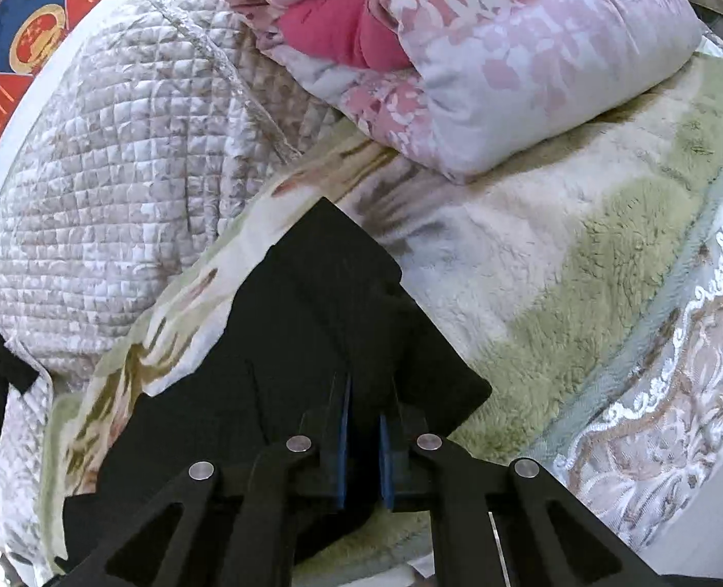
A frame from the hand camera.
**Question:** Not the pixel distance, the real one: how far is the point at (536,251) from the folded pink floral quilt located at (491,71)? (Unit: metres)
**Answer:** 0.096

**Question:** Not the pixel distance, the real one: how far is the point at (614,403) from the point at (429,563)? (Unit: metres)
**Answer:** 0.108

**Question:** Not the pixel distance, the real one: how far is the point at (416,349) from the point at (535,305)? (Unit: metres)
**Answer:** 0.060

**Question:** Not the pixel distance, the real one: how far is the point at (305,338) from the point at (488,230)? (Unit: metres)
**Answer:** 0.121

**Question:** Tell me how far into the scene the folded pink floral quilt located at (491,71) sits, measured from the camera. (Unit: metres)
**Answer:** 0.121

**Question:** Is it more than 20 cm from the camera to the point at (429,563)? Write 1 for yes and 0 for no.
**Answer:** 0

